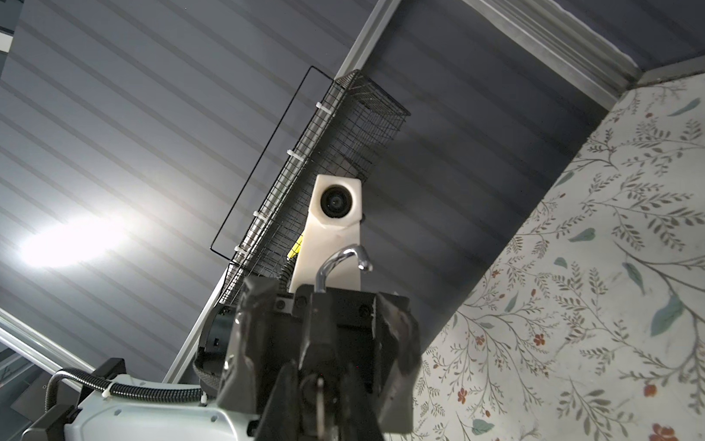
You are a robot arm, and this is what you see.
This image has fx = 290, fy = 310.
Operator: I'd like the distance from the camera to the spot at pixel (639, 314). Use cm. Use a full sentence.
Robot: Along the camera's viewing axis, the spot at pixel (639, 314) is 30.0cm out.
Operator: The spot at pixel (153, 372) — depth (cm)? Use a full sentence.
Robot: Looking through the camera, the spot at pixel (153, 372) is about 61.1cm away.
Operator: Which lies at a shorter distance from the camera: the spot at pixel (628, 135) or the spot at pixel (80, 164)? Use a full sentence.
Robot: For the spot at pixel (628, 135) versus the spot at pixel (80, 164), closer to the camera is the spot at pixel (628, 135).
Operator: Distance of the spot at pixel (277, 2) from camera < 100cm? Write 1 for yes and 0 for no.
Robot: 1
